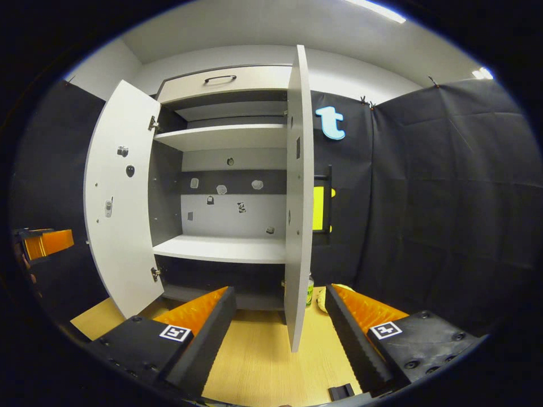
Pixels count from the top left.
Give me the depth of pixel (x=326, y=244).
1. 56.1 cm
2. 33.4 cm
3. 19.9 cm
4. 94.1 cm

4

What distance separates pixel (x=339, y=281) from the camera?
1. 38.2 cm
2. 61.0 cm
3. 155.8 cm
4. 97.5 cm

4

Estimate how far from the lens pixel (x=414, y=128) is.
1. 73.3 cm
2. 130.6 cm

1

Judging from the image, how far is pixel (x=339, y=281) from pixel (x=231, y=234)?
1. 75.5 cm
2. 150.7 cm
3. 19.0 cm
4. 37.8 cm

1

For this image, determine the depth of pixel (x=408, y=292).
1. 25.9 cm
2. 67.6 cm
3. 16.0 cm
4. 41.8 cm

2

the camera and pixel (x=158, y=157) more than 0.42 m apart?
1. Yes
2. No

1

